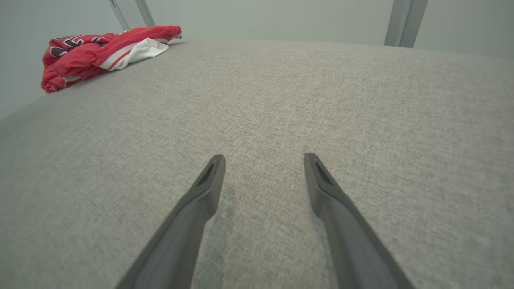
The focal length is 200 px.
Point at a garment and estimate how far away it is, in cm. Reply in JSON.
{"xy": [81, 56], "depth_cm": 30.2}
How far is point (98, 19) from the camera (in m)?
0.762
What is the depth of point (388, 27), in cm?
48.3
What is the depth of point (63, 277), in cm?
10.2
